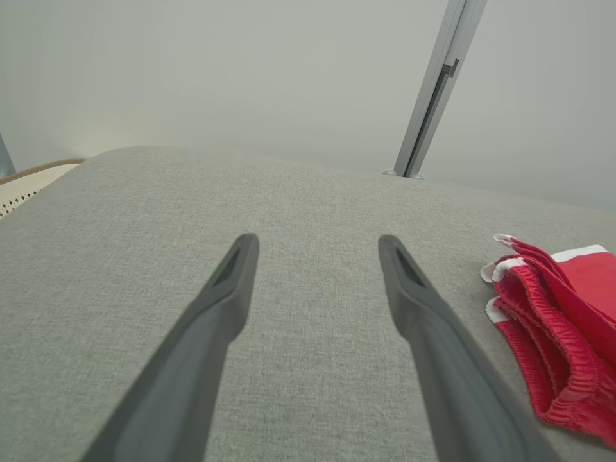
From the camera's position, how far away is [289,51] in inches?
24.85

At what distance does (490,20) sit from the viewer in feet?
1.85

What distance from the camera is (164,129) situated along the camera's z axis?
2.519ft

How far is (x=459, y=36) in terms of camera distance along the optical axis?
58.7 cm

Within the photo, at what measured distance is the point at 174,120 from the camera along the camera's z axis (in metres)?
0.75

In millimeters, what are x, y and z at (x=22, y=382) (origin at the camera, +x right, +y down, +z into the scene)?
(-167, 89, 189)

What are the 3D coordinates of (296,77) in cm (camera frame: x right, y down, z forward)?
(-2.4, -32.8, 66.3)

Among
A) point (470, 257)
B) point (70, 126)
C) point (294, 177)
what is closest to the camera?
point (470, 257)

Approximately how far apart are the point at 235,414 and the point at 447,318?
0.16 metres

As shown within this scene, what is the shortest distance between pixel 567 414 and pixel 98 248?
0.36m

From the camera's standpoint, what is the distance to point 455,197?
16.52 inches

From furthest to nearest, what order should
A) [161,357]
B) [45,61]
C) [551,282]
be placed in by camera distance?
[45,61] > [551,282] > [161,357]

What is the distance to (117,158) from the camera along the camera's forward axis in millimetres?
433

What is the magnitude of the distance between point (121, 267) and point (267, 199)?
157 millimetres

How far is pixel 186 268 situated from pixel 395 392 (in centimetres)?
18.4

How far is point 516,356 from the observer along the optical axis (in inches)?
8.64

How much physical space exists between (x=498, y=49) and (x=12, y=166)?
1.23 metres

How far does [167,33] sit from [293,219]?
1.844ft

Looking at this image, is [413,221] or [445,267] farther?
[413,221]

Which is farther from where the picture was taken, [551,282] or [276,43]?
[276,43]

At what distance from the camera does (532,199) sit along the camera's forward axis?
1.471 ft

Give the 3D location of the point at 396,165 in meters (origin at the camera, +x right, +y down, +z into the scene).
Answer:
(0.224, -0.164, 0.773)

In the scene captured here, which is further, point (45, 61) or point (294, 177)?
point (45, 61)
